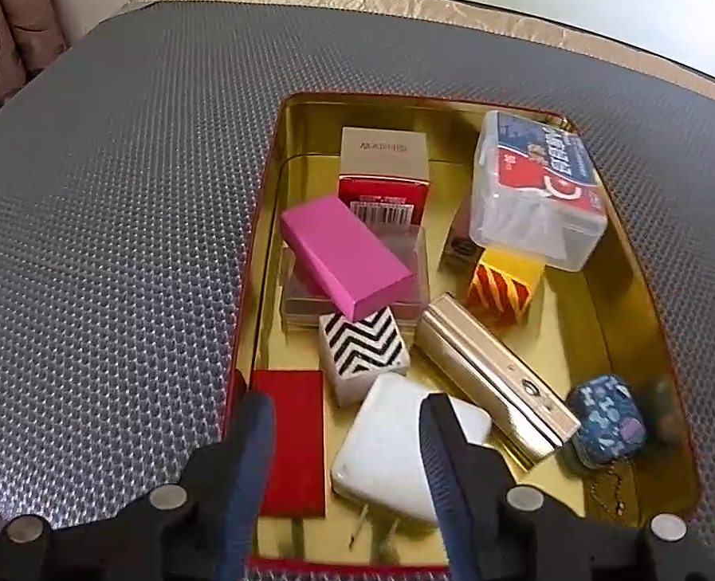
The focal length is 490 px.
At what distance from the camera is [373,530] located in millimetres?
180

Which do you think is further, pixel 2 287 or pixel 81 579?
pixel 2 287

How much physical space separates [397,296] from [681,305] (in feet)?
0.615

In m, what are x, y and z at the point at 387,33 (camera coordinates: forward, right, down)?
(0.420, 0.030, -0.244)

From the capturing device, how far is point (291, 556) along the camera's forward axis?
0.173 meters

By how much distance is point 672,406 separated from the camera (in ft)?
0.555

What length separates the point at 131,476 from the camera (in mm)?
188

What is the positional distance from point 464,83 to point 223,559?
0.387 m

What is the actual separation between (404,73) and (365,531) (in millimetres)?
340

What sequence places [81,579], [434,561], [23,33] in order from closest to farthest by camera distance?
1. [81,579]
2. [434,561]
3. [23,33]

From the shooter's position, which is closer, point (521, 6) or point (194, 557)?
point (194, 557)

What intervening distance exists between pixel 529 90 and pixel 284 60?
212mm

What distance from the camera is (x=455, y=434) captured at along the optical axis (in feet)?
0.328

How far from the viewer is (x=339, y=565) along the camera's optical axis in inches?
5.20

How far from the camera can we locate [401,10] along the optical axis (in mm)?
453

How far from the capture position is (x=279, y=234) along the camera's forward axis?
23.6 cm

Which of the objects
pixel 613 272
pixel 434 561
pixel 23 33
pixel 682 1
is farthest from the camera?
pixel 23 33

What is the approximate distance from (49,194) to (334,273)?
0.745 ft

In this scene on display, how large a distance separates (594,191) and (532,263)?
47 millimetres

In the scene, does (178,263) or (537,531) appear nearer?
(537,531)

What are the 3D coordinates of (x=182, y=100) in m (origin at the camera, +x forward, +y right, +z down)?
(0.346, -0.138, -0.148)

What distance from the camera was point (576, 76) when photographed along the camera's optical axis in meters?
0.397

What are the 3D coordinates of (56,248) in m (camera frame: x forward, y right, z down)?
(0.257, -0.183, -0.024)
